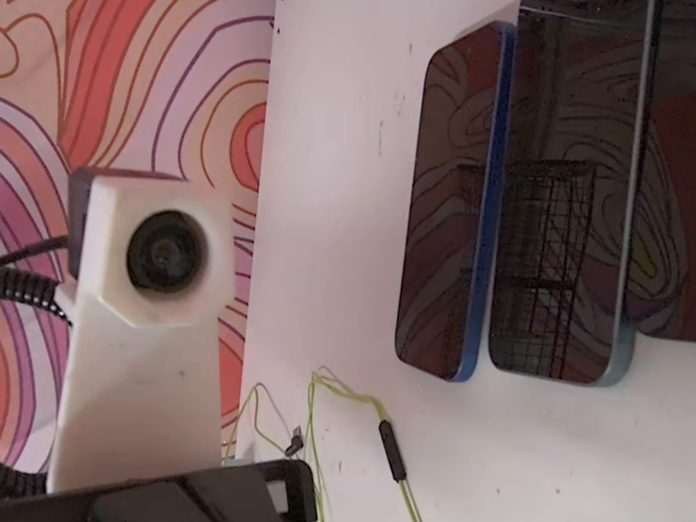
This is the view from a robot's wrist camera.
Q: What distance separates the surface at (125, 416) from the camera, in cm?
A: 17.7
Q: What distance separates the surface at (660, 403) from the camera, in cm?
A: 21.5
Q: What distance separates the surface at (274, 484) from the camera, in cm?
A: 19.6
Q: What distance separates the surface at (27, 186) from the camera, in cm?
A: 70.1
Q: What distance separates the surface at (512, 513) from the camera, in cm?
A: 26.9
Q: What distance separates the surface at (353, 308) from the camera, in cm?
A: 45.9
